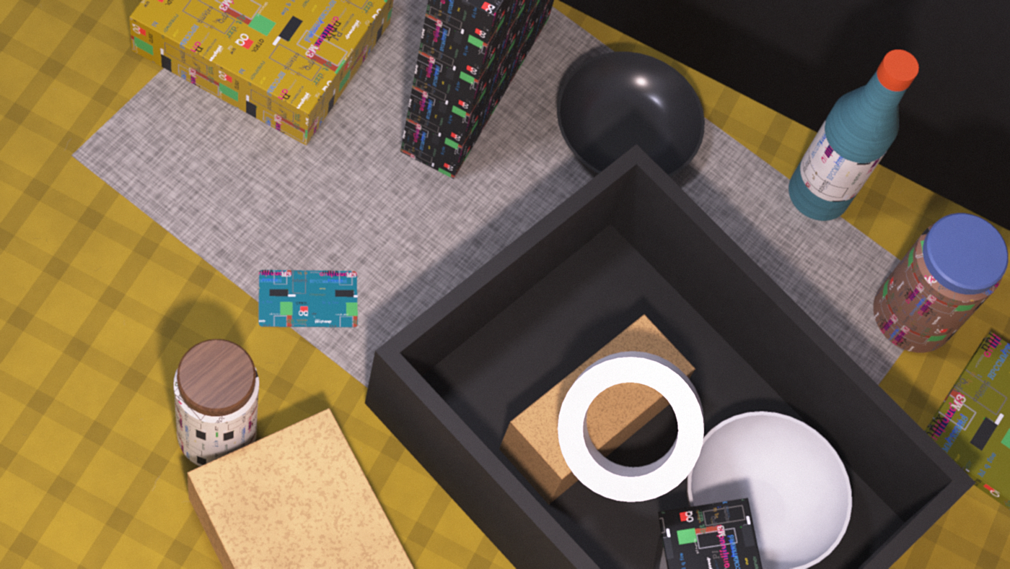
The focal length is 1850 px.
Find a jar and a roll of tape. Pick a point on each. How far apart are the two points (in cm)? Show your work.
Jar: pixel (941, 282), depth ≈ 156.2 cm
Roll of tape: pixel (609, 472), depth ≈ 146.2 cm
Offset in the image plane ≈ 32.4 cm
Depth offset = 156.2 − 146.2 = 10.0 cm
Distance = √(offset in the image plane² + depth offset²) = √(32.4² + 10.0²) = 33.9 cm
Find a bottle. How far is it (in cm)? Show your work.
Position in the image: (852, 141)
Edge pixels: (828, 115), (885, 152)
Size in pixels = √((885 − 828)² + (152 − 115)²) = 68 px
Actual size ≈ 5.9 cm
Distance = focal length × actual size / size in pixels = 1850 × 5.9 / 68 = 160.5 cm
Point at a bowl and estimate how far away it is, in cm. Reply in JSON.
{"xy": [776, 485], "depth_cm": 159.9}
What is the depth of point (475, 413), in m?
1.593
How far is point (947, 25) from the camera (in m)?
1.965
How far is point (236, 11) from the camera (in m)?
1.659
